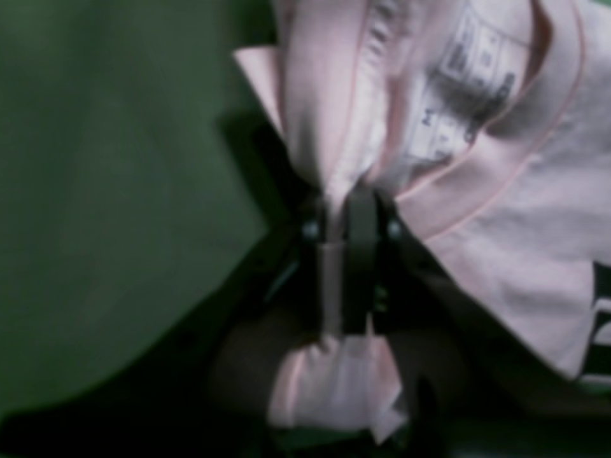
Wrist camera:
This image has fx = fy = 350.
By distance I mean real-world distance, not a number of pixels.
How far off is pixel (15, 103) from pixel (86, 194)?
About 29 millimeters
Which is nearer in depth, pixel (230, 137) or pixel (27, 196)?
Pixel (27, 196)
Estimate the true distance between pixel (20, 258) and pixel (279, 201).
About 75 millimeters
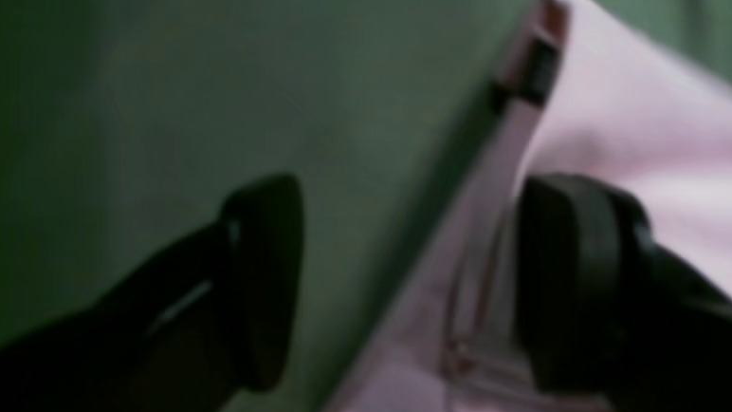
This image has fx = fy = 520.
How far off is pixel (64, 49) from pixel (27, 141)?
About 26 millimeters
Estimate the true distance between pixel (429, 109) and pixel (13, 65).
About 109 millimeters
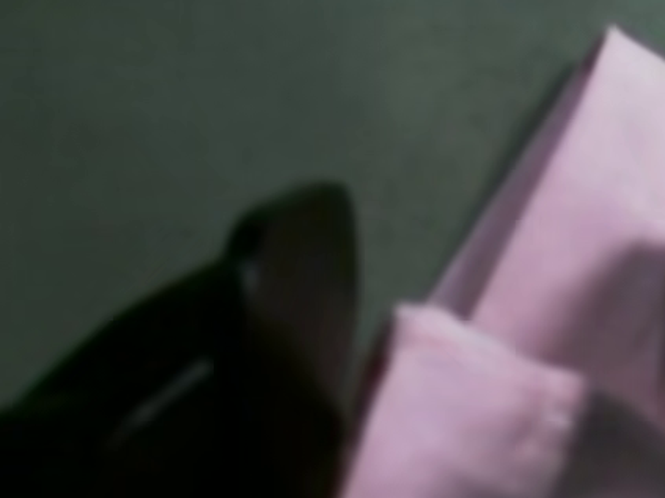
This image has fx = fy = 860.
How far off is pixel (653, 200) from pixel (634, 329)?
About 22 millimeters
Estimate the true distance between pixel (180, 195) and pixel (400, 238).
About 35 millimeters
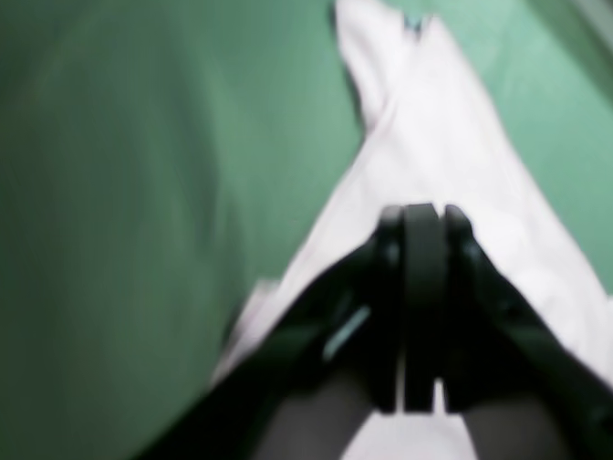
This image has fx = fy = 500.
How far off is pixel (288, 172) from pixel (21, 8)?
About 169 millimeters
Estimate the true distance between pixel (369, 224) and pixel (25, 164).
About 199 millimeters
